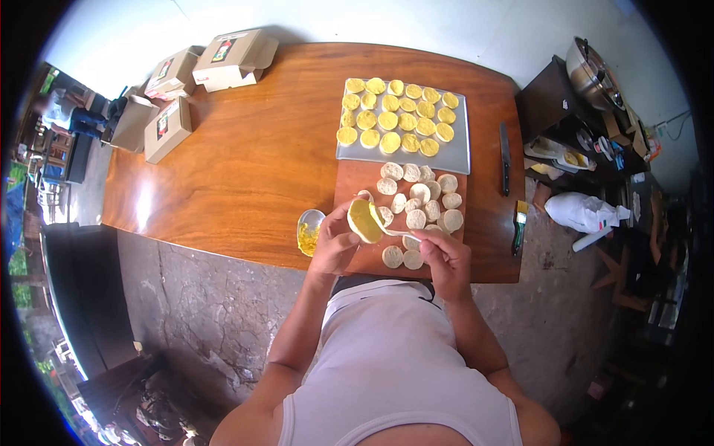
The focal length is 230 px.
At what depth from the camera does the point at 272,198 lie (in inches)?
28.43

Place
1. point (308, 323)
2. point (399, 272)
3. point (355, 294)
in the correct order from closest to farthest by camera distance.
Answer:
point (308, 323)
point (355, 294)
point (399, 272)

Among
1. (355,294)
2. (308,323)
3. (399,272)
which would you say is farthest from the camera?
(399,272)

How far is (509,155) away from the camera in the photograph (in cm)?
69.7

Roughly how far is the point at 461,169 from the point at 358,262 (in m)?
0.46

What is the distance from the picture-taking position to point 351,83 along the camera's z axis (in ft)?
2.34

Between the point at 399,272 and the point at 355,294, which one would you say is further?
the point at 399,272

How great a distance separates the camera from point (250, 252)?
0.71 m

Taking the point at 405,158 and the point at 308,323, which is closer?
the point at 308,323

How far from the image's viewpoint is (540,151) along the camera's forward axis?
91.9 centimetres

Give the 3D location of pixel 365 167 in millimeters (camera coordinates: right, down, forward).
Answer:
(29, -165, 693)

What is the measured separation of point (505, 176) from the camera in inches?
27.21

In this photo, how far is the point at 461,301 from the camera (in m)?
0.30

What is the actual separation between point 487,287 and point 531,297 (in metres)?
0.49

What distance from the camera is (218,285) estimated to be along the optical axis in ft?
4.91

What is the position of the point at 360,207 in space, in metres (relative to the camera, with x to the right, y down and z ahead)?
(0.006, -0.020, 0.340)

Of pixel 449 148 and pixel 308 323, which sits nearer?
pixel 308 323

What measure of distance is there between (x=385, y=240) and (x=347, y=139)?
34.7 cm

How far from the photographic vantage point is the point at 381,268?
674 millimetres

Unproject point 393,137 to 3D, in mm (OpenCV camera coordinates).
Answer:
(117, -268, 693)

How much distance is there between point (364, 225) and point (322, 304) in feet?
0.58

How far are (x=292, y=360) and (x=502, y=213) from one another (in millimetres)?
791

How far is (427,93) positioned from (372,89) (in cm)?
19.9
